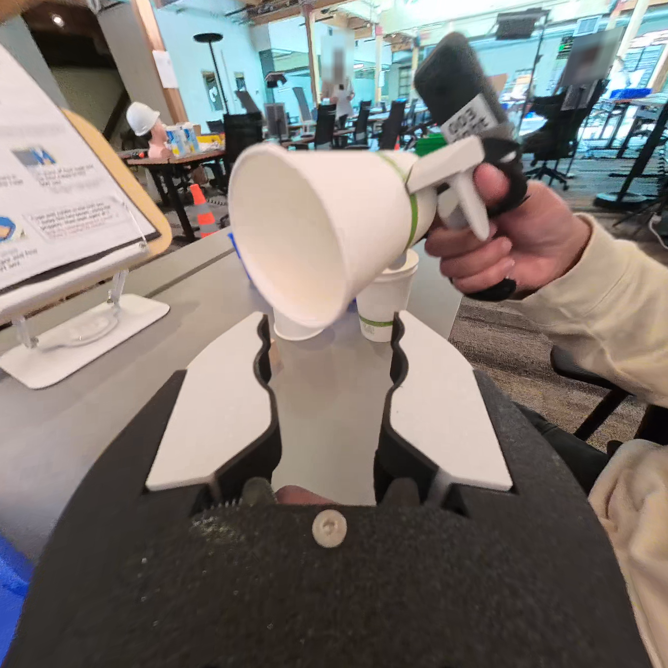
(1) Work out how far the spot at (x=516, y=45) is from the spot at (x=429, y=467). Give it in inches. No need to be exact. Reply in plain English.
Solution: As the crow flies, the spot at (x=516, y=45) to the spot at (x=429, y=467) is 274 inches.
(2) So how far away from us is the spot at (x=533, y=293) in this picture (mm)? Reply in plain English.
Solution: The spot at (x=533, y=293) is at a depth of 274 millimeters.
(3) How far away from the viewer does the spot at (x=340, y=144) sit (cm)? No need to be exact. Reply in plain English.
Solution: In this image, the depth of the spot at (x=340, y=144) is roughly 432 centimeters.
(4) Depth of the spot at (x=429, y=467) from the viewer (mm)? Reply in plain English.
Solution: The spot at (x=429, y=467) lies at roughly 63 millimeters from the camera.
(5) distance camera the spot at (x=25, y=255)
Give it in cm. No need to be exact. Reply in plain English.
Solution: The spot at (x=25, y=255) is at a depth of 35 centimeters.
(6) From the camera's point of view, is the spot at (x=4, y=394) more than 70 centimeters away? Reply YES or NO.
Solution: NO
